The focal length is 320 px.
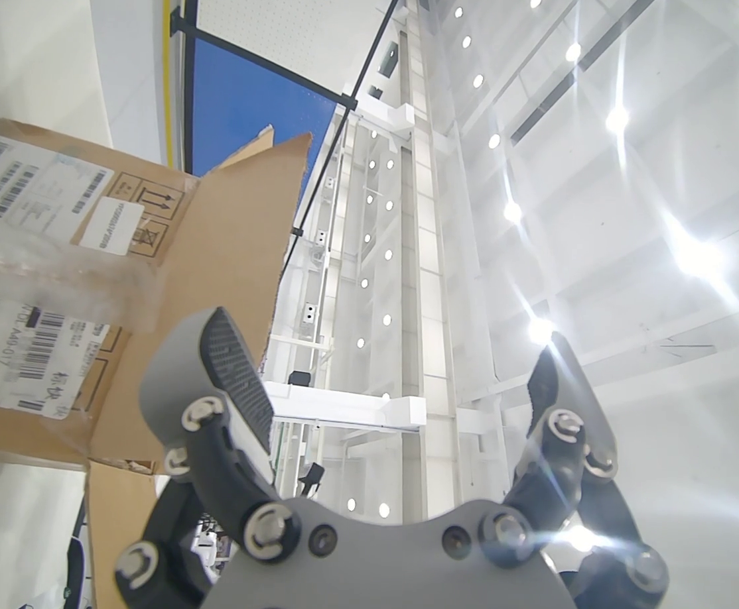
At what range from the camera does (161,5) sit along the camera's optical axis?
1.62m

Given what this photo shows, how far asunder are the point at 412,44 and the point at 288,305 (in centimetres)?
614.9

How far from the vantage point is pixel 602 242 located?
11.278 feet

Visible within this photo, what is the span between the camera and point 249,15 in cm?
179.8

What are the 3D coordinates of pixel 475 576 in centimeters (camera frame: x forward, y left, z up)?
(5.0, -1.8, -4.7)

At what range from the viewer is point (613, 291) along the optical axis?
3.37 meters

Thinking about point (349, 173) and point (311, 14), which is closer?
point (311, 14)

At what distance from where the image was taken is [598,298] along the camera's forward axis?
3.50 metres

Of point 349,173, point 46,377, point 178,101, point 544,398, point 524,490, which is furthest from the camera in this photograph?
point 349,173

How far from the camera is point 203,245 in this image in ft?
0.74

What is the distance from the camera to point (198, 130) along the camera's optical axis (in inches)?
97.88

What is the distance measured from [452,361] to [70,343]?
509.9 centimetres

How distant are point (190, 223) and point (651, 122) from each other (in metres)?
4.71

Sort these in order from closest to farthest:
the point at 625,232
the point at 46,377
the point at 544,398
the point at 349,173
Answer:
the point at 544,398
the point at 46,377
the point at 625,232
the point at 349,173

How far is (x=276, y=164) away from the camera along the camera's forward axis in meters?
0.24

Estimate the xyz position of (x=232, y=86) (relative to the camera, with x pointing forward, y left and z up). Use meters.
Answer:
(2.169, 0.922, 1.465)

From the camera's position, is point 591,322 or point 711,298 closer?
point 711,298

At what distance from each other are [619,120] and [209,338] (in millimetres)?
4908

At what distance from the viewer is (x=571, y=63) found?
3931 millimetres

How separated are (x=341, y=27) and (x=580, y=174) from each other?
3.36 meters

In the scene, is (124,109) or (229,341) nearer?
(229,341)

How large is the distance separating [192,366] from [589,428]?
0.355ft

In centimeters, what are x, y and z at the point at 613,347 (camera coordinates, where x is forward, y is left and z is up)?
(327.2, -270.2, -47.4)
